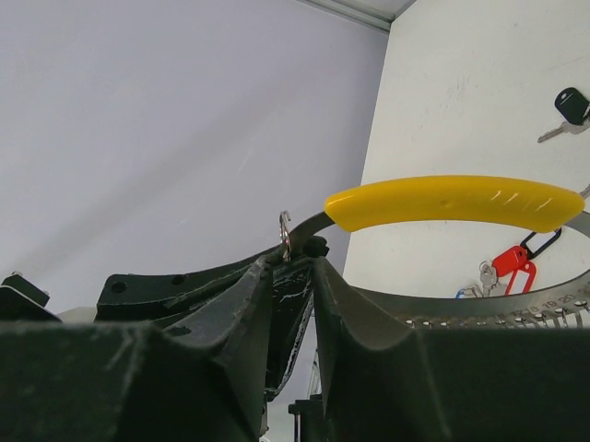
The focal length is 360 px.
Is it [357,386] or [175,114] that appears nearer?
[357,386]

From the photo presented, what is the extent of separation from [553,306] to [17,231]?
31.50 inches

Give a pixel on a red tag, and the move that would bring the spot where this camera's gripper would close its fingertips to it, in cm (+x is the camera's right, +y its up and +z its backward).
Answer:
(510, 261), offset (22.7, -2.2, -22.6)

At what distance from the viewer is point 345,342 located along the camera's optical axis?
2.63 inches

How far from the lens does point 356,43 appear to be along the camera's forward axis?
81.9 cm

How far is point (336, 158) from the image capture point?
82.1 cm

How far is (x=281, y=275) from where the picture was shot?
155 mm

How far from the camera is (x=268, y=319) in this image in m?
0.124

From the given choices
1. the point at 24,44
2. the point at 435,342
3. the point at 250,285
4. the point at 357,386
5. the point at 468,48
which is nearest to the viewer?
the point at 435,342

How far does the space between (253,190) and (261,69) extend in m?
0.258

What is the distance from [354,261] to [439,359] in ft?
2.317

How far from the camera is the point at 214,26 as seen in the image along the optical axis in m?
0.729

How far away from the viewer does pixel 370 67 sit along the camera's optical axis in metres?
0.832

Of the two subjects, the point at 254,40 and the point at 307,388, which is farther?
the point at 307,388

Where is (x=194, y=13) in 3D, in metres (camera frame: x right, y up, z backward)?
(-0.205, 0.424, -0.717)

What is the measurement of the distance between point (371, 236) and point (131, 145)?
1.632 feet

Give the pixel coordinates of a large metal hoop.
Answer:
(516, 311)

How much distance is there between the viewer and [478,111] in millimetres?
469

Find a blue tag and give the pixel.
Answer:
(461, 294)

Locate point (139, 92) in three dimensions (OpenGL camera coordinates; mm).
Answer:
(-306, 256, -697)
